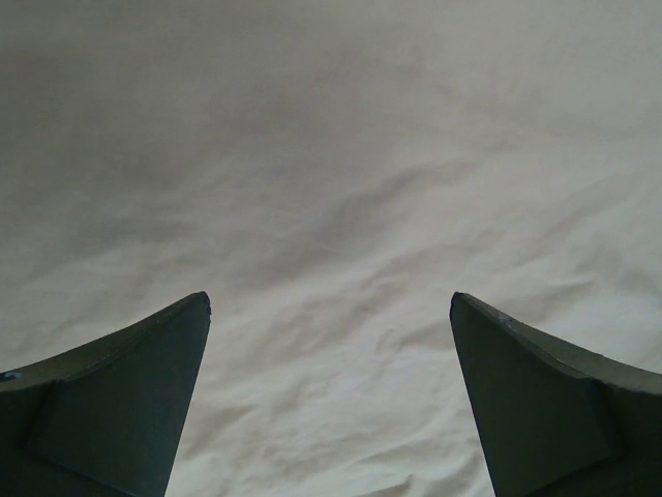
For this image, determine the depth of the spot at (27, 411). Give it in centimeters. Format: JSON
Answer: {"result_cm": 6.2}
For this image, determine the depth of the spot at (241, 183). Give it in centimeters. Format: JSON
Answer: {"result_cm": 17.0}
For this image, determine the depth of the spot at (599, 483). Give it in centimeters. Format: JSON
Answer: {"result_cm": 6.8}
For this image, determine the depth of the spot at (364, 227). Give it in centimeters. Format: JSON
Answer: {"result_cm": 19.8}
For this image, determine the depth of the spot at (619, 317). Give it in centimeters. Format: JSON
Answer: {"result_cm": 29.4}
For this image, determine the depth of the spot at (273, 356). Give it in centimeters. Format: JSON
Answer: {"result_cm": 22.8}
